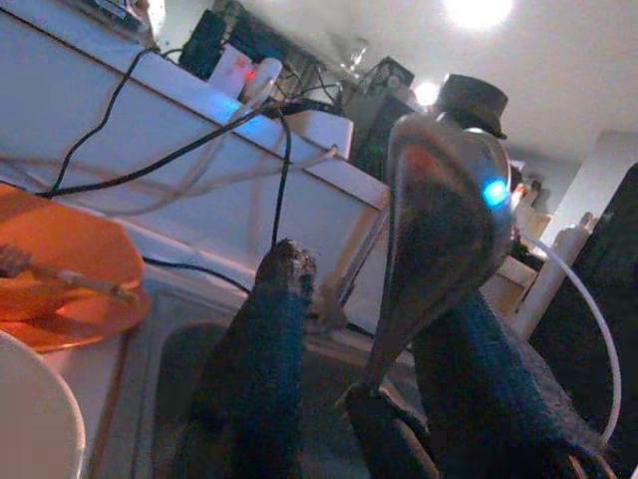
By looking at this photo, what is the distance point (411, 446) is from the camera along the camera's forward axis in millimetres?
89

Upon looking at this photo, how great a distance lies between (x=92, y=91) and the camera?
0.429 m

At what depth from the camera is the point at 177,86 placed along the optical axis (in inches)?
17.56

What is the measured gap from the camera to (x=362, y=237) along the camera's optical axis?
0.576m

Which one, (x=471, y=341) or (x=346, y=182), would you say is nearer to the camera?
(x=471, y=341)

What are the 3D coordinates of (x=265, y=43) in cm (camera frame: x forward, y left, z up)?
(51.7, 7.4, 25.7)

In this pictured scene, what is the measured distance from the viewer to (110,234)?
14.60 inches

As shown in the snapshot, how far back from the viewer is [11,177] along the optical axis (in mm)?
422

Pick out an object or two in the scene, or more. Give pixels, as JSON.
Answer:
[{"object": "spoon", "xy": [439, 229]}]

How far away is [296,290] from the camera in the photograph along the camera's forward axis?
7.8 cm

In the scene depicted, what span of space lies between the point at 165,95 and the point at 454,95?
54.2cm

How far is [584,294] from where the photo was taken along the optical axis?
41.4cm

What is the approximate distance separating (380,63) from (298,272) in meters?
0.804

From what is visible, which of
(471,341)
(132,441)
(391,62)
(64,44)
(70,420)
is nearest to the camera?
(471,341)

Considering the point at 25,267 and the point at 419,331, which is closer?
the point at 419,331

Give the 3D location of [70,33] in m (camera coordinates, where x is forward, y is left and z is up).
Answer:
(0.403, 0.256, 0.211)

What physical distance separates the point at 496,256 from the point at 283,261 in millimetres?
42

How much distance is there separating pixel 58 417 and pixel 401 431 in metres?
0.139
